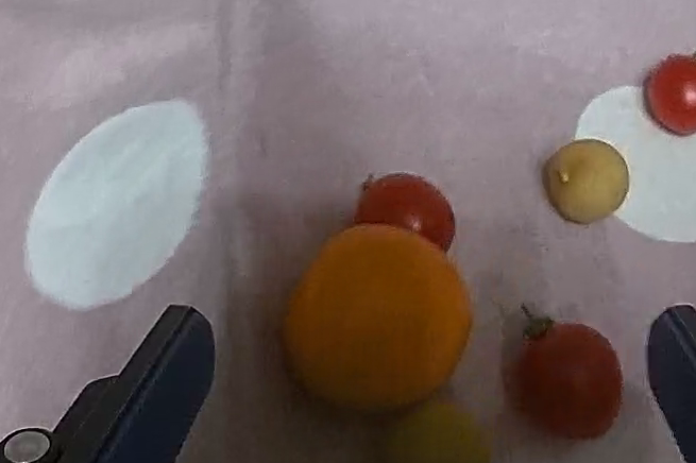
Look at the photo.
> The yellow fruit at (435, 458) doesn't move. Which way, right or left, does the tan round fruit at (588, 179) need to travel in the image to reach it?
Left.
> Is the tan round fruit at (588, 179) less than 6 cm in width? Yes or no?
Yes.
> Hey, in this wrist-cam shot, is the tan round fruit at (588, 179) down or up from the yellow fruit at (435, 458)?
Up.
